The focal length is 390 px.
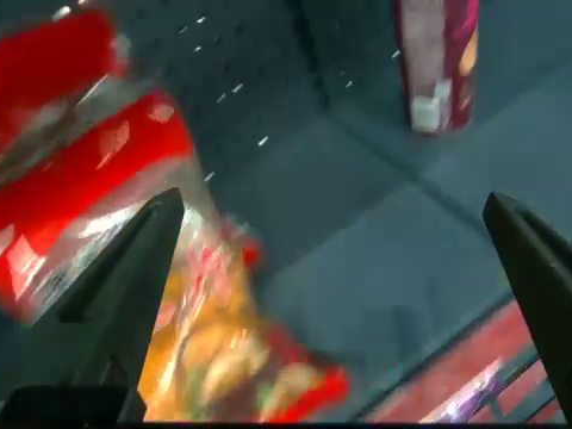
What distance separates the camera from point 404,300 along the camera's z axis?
11.70 inches

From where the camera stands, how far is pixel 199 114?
0.398m

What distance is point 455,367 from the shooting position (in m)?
0.260

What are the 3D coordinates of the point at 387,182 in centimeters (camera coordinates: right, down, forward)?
(9.9, -3.0, 37.5)

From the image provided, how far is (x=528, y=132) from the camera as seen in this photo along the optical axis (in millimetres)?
355

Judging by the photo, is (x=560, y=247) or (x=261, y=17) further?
(x=261, y=17)

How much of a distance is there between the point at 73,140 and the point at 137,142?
5.2 centimetres

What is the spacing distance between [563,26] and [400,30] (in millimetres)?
245

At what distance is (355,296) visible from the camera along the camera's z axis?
0.313 m

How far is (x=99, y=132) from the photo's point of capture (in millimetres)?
301

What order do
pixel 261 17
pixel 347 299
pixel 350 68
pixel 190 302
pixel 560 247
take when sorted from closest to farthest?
pixel 560 247 < pixel 190 302 < pixel 347 299 < pixel 261 17 < pixel 350 68

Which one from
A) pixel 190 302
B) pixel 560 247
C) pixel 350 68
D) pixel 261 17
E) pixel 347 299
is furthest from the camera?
pixel 350 68

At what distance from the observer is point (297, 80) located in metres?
0.429

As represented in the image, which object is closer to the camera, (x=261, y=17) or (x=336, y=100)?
(x=261, y=17)

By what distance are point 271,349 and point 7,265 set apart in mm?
185

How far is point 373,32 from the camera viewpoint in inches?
17.38

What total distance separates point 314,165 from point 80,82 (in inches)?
8.81

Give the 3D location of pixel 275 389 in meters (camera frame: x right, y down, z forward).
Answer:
(-0.006, 0.112, 0.249)

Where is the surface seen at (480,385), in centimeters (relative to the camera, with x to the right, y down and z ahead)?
(13.7, 12.0, 26.5)

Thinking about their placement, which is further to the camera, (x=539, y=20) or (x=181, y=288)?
(x=539, y=20)

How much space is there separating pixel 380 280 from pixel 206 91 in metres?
0.243

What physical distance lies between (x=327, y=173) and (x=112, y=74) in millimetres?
212

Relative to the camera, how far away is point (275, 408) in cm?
25.1
